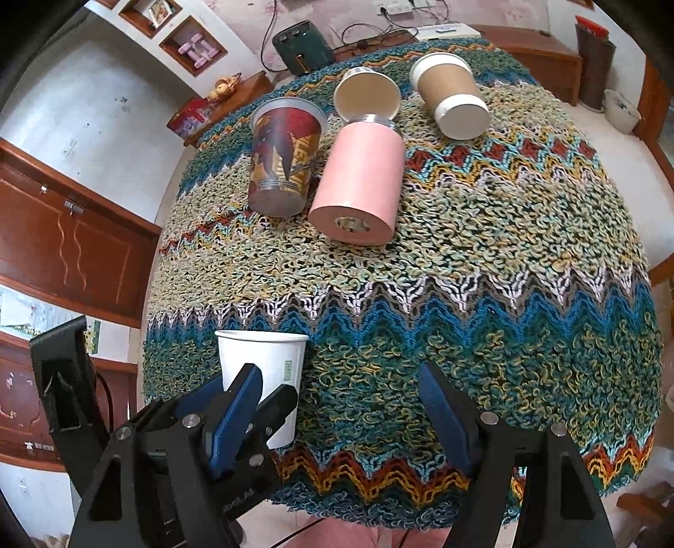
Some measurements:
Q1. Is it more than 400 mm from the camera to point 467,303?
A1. No

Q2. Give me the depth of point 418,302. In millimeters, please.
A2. Around 187 mm

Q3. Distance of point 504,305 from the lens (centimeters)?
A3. Around 15.9 cm

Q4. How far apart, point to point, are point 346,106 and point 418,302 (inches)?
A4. Around 8.5 in

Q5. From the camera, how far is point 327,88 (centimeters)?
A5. Around 31.7 cm

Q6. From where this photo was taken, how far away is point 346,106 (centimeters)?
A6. Around 22.4 cm

